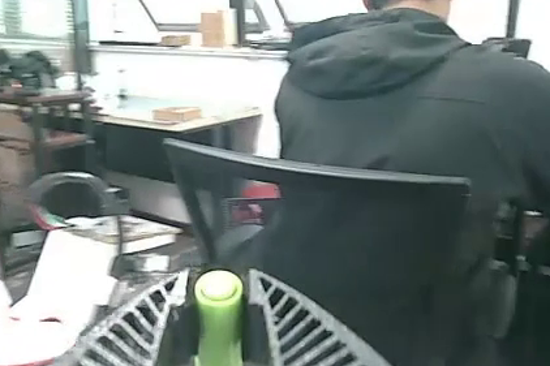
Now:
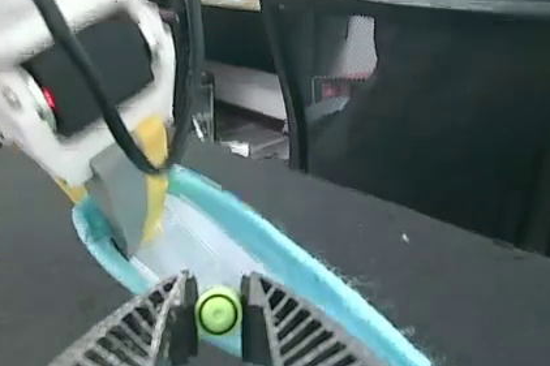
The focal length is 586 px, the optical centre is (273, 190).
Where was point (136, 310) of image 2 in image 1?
on the gripper
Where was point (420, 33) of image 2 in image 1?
[314, 194]
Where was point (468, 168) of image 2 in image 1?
[366, 307]
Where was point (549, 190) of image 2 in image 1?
[437, 323]
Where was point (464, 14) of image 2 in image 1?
[349, 181]
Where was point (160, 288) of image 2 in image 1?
on the gripper
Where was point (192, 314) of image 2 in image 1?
on the gripper
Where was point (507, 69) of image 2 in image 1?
[389, 224]
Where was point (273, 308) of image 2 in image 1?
on the gripper
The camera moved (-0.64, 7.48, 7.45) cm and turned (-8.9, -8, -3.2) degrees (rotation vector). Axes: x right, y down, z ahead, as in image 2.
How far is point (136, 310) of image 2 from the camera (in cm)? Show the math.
Match in image 1: it moves with the camera, so can't triangulate
Depth by eye ~ 11.8 cm
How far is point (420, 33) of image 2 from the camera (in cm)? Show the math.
Match in image 1: (314, 194)
Lens distortion: small
With the camera's turn undone = (314, 194) rotated by (8.9, 8, 3.2) degrees = (401, 106)
Disparity in y = 106 - 33 = 73 px
Pixels from centre = 106 - 190 = -84 px
Depth = (focal length * move down - pixels from centre * move ahead) / disparity = (586 * 7.48 - (-84) * 7.45) / 73 = (4383.28 - (-625.8)) / 73 = 5009.08 / 73 = 68.6 cm
